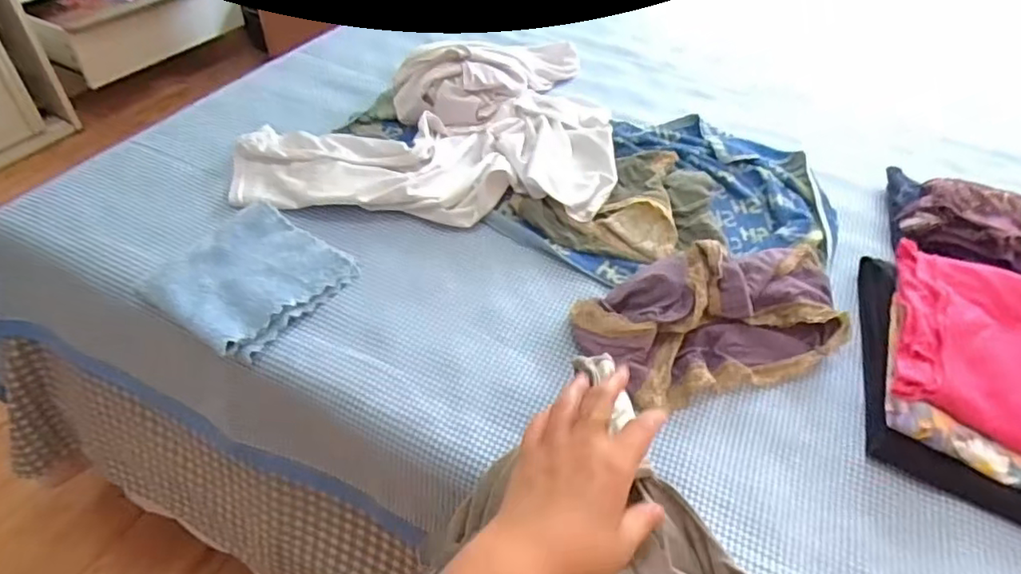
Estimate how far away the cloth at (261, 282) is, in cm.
55.8
